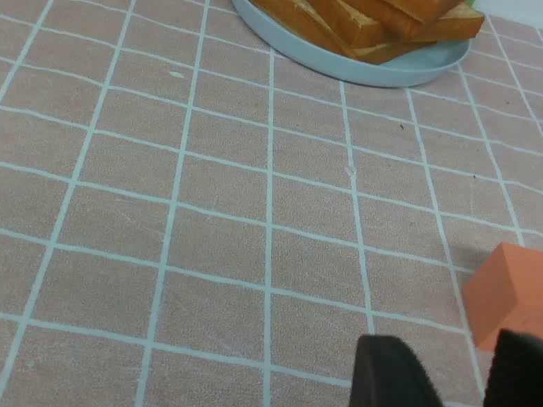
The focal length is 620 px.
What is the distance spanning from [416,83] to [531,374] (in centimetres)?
38.0

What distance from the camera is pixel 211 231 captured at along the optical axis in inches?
12.23

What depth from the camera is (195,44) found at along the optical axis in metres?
0.435

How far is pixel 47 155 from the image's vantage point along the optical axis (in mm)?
311

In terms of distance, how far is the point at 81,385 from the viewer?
0.228 meters

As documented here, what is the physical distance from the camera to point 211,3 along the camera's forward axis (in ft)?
1.591

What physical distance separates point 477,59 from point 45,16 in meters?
0.357

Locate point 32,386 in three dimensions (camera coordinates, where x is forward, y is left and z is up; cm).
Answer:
(22.1, 8.7, -6.7)

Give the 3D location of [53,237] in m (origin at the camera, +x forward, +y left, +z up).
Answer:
(0.274, 0.098, -0.015)

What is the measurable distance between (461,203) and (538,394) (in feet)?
1.005

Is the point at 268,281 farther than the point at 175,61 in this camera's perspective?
No

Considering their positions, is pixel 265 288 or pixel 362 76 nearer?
pixel 265 288

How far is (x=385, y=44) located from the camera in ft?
1.419

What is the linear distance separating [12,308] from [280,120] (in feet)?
0.712

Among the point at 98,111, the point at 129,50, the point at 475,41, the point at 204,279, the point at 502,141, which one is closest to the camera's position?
the point at 204,279

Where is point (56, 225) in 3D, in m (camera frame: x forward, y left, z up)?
(0.280, 0.099, -0.010)

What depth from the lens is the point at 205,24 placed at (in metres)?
0.460

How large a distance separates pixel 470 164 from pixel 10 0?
12.73 inches

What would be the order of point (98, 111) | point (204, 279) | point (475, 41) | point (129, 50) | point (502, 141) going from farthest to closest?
point (475, 41)
point (502, 141)
point (129, 50)
point (98, 111)
point (204, 279)

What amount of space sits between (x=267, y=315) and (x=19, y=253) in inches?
4.45

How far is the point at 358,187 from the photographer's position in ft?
1.239

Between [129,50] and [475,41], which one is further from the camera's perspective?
[475,41]

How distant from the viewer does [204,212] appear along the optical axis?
0.319 meters
